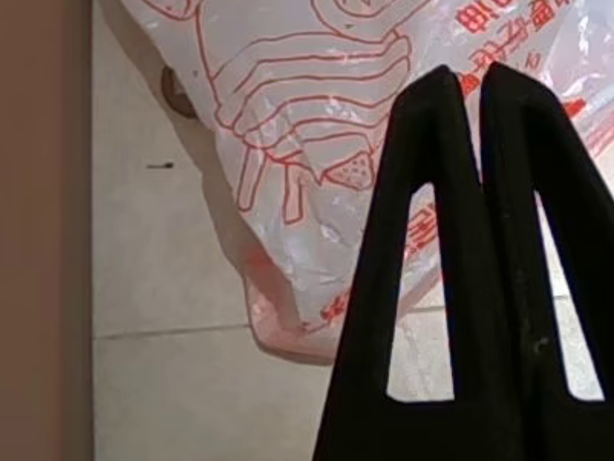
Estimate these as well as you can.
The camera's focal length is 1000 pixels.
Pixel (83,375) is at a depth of 73.1 cm.
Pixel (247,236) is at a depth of 77.4 cm.
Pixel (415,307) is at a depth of 72.5 cm.
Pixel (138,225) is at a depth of 78.2 cm.
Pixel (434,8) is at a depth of 66.5 cm.
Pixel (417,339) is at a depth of 73.1 cm.
